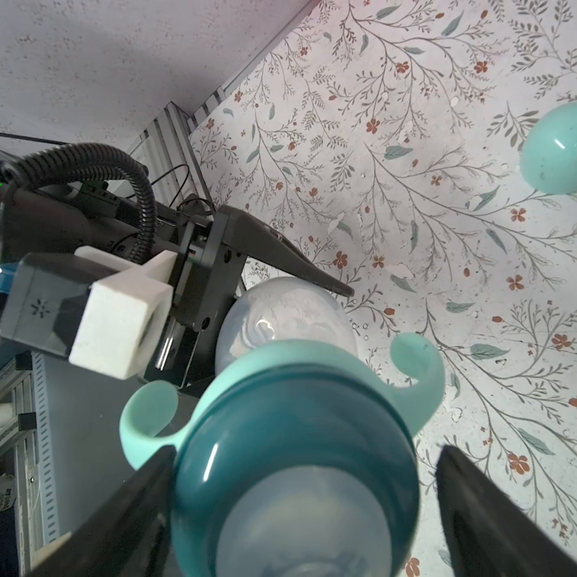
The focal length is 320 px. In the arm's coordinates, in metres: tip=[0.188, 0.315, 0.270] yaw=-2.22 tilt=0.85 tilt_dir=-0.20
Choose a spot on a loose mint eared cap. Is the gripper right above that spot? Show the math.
Loose mint eared cap: at (568, 149)
Where the gripper would land: (310, 466)
Gap right in the image ≈ 0.134 m
Gap up in the image ≈ 0.194 m
Image right, in the arm's axes = (cos(yaw), sin(yaw)) = (cos(-2.22), sin(-2.22)) = (-0.605, -0.797)
Image up, in the arm's axes = (-sin(yaw), cos(yaw)) = (0.797, -0.605)
Move = gap right × image right + gap up × image up = 0.134 × (-0.605, -0.797) + 0.194 × (0.797, -0.605) = (0.074, -0.224) m
New position = tip + move = (0.188, 0.315) + (0.074, -0.224) = (0.262, 0.091) m
Length of the move = √(0.074² + (-0.224)²) = 0.236 m
Lined up (within 0.02 m)? 0.236 ≥ 0.02, so no
